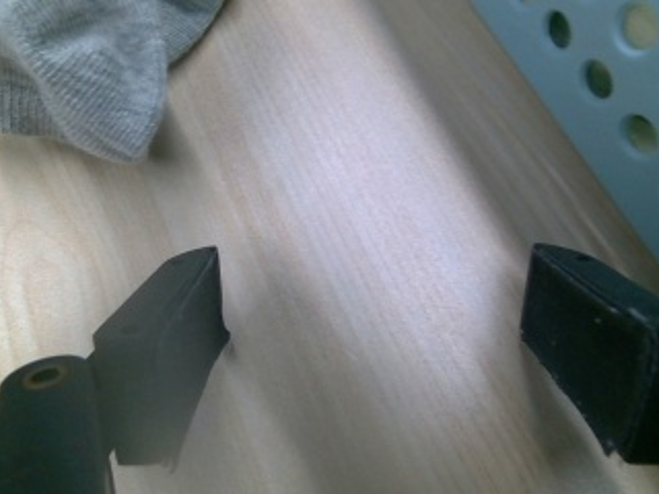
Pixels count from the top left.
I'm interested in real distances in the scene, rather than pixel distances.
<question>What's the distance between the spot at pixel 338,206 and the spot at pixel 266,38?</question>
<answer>about 5.9 cm</answer>
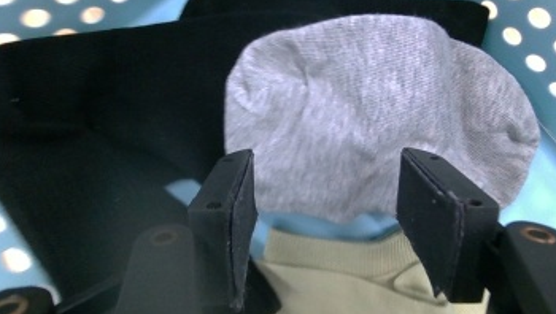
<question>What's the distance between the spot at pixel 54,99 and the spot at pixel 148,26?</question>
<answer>about 4.8 cm</answer>
